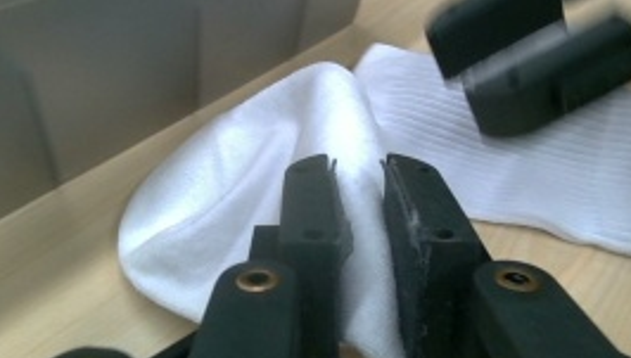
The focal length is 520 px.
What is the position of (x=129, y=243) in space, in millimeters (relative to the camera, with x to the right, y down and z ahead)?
(-53, 18, 148)

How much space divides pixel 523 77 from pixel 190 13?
10.3 cm

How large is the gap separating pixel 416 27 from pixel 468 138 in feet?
0.337

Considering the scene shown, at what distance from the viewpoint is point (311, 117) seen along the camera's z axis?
134 mm

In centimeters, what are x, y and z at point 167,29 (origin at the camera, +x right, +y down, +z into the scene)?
(-4.7, -4.7, 16.1)

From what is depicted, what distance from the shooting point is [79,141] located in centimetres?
16.2

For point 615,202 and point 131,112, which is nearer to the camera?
point 131,112

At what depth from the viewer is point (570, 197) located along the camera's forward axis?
193mm

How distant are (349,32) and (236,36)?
0.088 metres

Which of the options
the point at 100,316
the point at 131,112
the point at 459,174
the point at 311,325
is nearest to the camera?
the point at 311,325

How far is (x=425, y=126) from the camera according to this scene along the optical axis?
0.644 feet

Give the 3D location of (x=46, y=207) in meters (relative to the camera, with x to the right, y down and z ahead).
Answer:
(-0.086, 0.009, 0.163)

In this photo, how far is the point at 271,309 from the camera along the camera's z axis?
0.062 meters

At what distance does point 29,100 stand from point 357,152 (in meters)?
0.090

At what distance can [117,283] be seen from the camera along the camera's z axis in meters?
0.149

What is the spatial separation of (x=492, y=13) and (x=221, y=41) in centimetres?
9.4

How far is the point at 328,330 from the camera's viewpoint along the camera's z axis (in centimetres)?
7.6

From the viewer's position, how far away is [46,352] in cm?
13.4

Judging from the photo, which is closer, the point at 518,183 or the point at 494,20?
the point at 494,20

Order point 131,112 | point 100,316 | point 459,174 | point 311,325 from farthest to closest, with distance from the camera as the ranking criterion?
point 459,174
point 131,112
point 100,316
point 311,325

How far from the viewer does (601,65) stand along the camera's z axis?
0.398 ft

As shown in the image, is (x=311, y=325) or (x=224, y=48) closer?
(x=311, y=325)

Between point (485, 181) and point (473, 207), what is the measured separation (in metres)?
0.013
